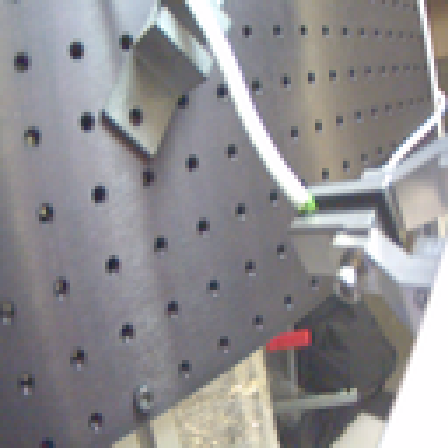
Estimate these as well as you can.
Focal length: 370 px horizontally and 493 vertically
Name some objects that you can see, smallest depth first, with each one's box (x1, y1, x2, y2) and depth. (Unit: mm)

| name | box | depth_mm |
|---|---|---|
| metal bracket | [105, 4, 214, 158] | 159 |
| metal bracket | [273, 388, 360, 413] | 1010 |
| black bag | [298, 298, 396, 399] | 1022 |

